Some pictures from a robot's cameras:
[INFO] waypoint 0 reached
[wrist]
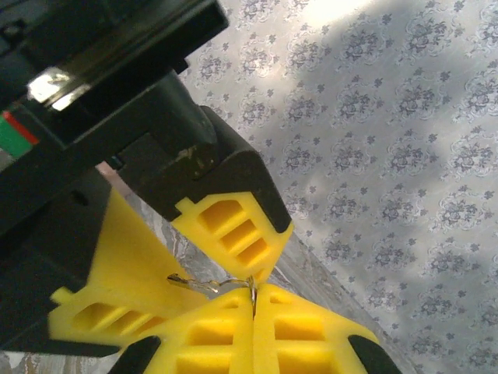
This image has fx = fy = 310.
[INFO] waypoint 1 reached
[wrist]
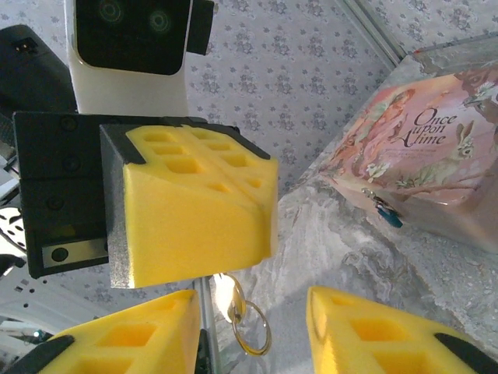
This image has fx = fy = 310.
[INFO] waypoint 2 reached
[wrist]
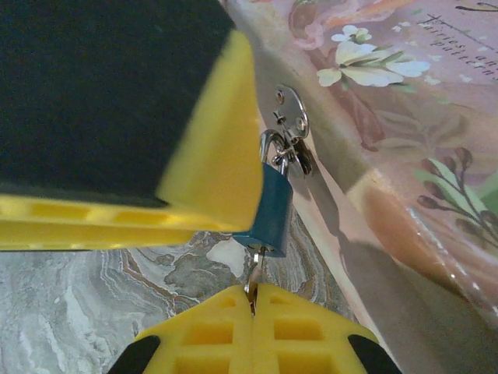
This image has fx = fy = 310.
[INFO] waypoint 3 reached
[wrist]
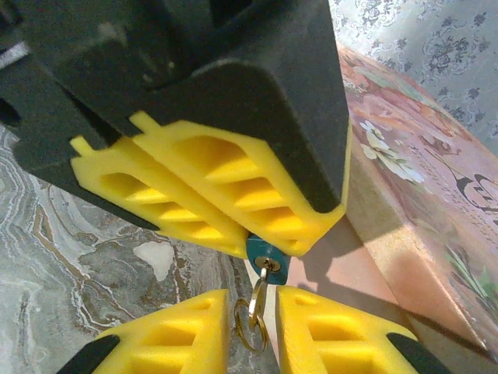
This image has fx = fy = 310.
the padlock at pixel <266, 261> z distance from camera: 86 millimetres
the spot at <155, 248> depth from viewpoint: 153 millimetres
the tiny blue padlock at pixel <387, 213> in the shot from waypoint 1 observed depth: 375 millimetres
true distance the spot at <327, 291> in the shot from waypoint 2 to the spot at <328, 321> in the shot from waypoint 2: 74 millimetres
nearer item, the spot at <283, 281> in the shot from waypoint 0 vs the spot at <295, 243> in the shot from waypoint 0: the spot at <283, 281> in the shot from waypoint 0
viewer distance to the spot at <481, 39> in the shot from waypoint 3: 348 millimetres
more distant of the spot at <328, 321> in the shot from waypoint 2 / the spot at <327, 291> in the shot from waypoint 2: the spot at <327, 291> in the shot from waypoint 2
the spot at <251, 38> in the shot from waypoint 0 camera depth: 484 millimetres
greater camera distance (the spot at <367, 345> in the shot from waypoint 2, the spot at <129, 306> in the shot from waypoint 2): the spot at <129, 306> in the shot from waypoint 2
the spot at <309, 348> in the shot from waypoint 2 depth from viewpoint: 59 millimetres
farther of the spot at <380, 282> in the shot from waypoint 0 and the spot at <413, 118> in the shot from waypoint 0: the spot at <380, 282> in the shot from waypoint 0
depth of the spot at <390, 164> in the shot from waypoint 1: 348 millimetres
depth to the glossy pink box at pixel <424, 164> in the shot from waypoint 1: 308 millimetres
